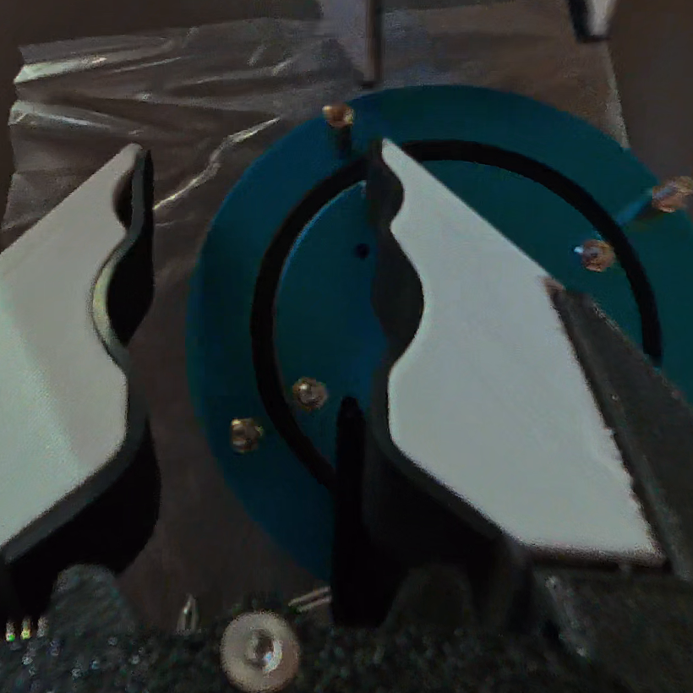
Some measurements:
<question>Which object, the spot at (97, 199) or the spot at (395, 662), has more distance to the camera?
[1] the spot at (97, 199)
[2] the spot at (395, 662)</question>
<answer>[1] the spot at (97, 199)</answer>
<question>What's the range from the camera to the spot at (379, 608)?
[1] 0.067 meters
[2] 0.101 meters
[3] 0.045 meters
[4] 0.153 meters</question>
<answer>[4] 0.153 meters</answer>
<question>Measure the straight-line distance from the spot at (560, 248) to the spot at (379, 608).
[1] 0.166 meters
[2] 0.319 meters
[3] 0.087 meters</question>
<answer>[3] 0.087 meters</answer>
<question>Does the spot at (179, 592) or the spot at (575, 635) sit farther from the camera?
[1] the spot at (179, 592)
[2] the spot at (575, 635)</question>
<answer>[1] the spot at (179, 592)</answer>
<question>Tell me how far it is between the spot at (97, 199) and the spot at (179, 592).
[1] 0.230 meters
[2] 0.493 meters
[3] 0.108 meters
[4] 1.055 meters</question>
<answer>[3] 0.108 meters</answer>
<question>What distance is the spot at (560, 248) from the camera at?
[1] 0.406 meters
[2] 0.102 meters
[3] 0.161 meters
[4] 0.256 meters</question>
<answer>[3] 0.161 meters</answer>
